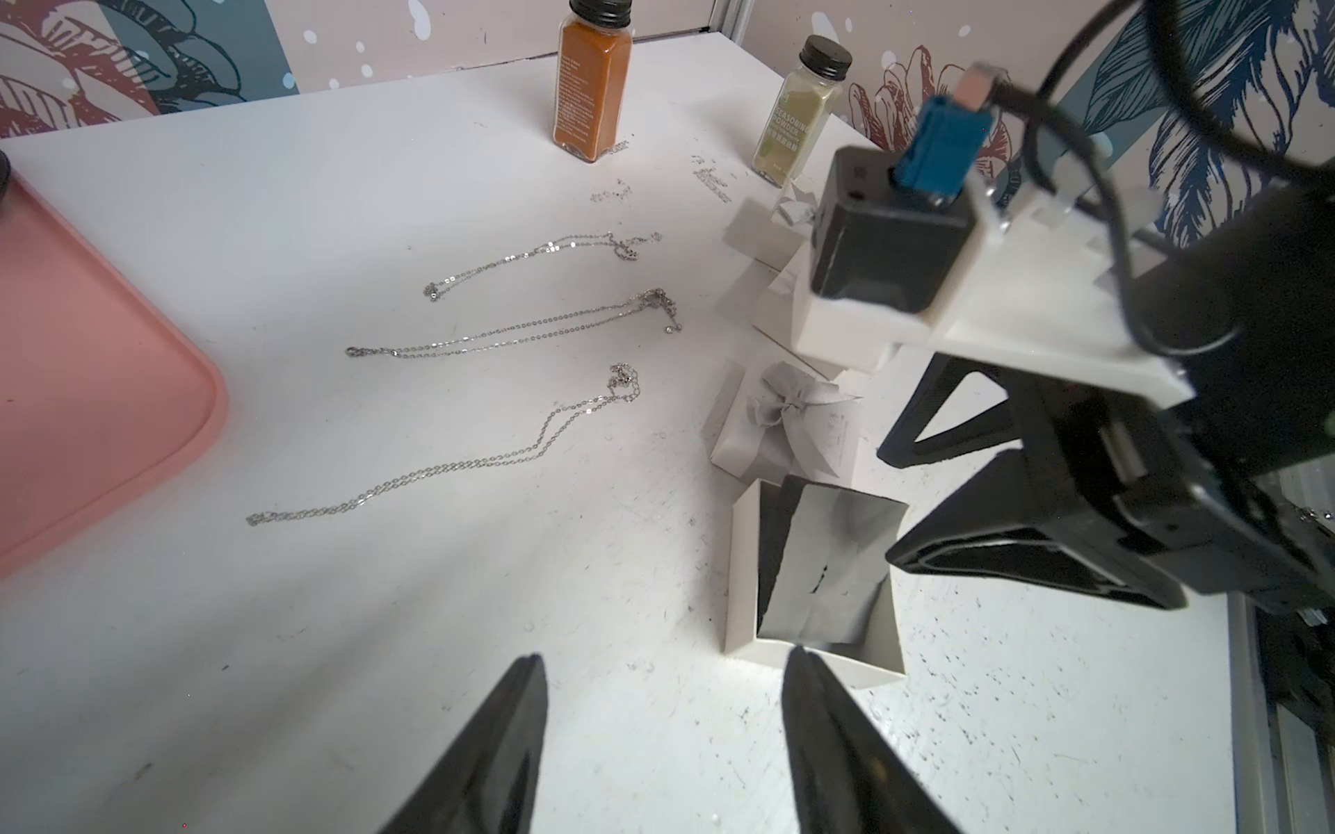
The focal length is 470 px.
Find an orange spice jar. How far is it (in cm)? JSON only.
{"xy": [595, 30], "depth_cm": 32.6}
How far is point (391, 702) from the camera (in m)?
0.18
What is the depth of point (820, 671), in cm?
8.6
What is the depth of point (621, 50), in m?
0.34
